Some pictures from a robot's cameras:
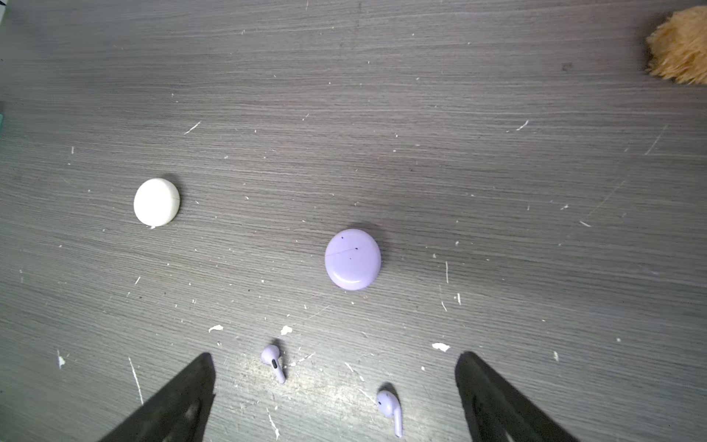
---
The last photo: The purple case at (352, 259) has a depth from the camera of 21 centimeters.
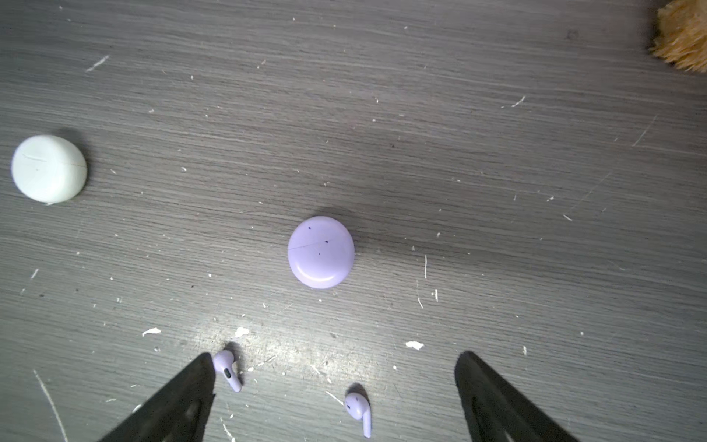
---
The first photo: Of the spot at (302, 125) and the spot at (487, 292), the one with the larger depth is the spot at (302, 125).
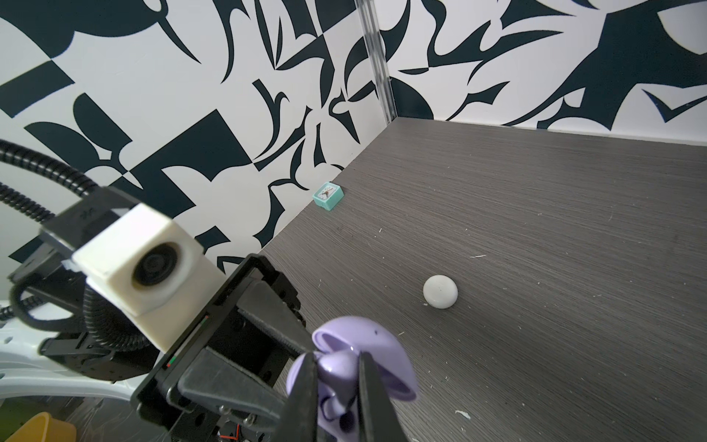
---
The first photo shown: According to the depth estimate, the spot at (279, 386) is 23 centimeters from the camera.
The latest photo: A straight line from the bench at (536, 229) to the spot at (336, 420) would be 45 centimeters long.
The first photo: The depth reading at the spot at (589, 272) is 19 centimeters.
